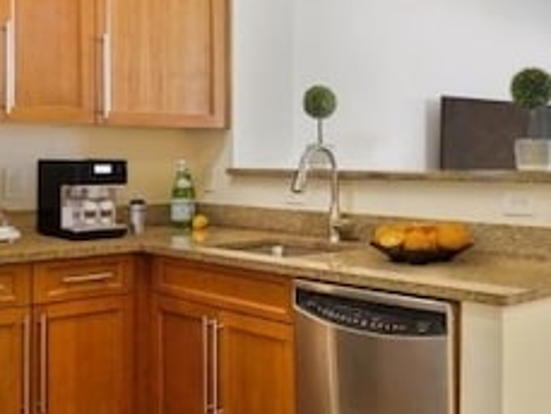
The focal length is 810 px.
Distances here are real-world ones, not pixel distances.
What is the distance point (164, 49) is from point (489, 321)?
82.7 inches

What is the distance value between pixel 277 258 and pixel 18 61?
134 cm

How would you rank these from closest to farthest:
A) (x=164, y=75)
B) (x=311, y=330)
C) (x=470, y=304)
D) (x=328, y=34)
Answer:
(x=470, y=304)
(x=311, y=330)
(x=164, y=75)
(x=328, y=34)

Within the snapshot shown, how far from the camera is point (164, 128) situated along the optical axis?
3845 mm

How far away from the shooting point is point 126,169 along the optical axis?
3467mm

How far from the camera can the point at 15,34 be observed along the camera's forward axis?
318 centimetres

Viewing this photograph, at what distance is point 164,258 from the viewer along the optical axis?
10.2 feet

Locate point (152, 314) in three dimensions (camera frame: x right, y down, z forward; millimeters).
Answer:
(-442, 395, 3166)

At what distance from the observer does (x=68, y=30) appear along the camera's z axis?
3296mm

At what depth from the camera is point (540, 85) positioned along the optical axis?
2594 mm

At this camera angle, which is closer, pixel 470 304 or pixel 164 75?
pixel 470 304

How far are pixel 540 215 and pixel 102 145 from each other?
207cm

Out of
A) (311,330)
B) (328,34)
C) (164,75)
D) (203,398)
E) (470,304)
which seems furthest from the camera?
(328,34)

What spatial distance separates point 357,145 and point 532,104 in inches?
79.3

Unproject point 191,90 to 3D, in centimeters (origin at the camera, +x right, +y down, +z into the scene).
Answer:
(-35, -51, 359)

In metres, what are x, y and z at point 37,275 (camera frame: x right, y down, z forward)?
(-0.79, 0.23, 2.94)

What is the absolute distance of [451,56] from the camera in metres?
5.08

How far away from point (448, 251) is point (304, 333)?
494 mm

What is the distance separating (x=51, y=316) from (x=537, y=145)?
1.76 metres

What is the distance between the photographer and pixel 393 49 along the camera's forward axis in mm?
4760

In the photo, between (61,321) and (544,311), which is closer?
(544,311)

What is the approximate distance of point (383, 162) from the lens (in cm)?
475
